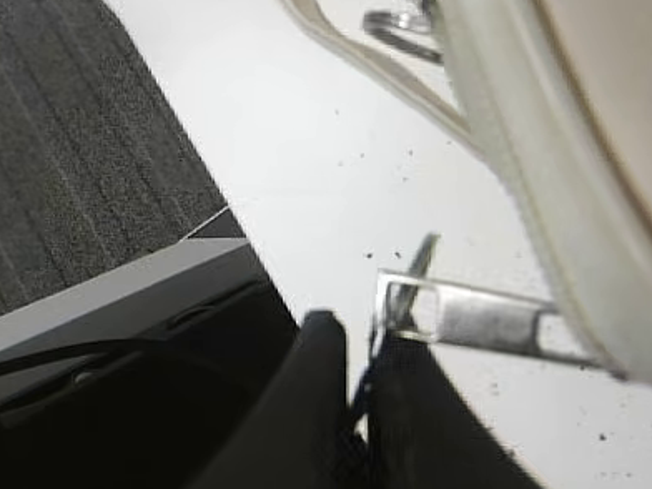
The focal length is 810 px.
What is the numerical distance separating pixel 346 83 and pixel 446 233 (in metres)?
0.052

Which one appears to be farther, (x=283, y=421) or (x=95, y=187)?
(x=95, y=187)

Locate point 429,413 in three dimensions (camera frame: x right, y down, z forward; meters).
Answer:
(0.011, 0.018, 0.090)

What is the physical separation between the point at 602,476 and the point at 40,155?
59.71 inches

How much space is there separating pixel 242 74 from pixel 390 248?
0.070 meters

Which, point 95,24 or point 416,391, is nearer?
point 416,391

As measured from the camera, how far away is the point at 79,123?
1535mm

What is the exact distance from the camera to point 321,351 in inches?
4.11

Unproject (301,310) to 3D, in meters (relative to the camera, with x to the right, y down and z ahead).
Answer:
(-0.007, 0.019, 0.239)

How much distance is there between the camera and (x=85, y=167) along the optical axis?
1533 mm

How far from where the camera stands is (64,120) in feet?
5.080

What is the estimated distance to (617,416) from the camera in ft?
0.652

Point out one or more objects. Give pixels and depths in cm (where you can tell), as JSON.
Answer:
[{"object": "bag", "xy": [614, 42]}, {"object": "grey floor", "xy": [15, 125], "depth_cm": 159.5}]

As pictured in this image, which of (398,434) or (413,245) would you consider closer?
(398,434)

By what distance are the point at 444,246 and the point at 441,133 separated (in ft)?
0.100

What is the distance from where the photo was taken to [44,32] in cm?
155.7

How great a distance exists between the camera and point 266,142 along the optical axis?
9.50 inches

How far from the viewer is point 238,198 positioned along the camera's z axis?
0.246 m
